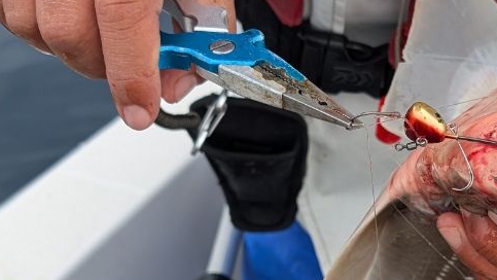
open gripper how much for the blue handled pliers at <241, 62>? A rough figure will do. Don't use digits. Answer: Two inches.
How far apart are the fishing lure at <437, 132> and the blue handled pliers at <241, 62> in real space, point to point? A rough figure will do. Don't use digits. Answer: Four inches.
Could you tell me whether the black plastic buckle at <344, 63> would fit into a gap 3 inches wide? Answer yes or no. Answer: Yes.
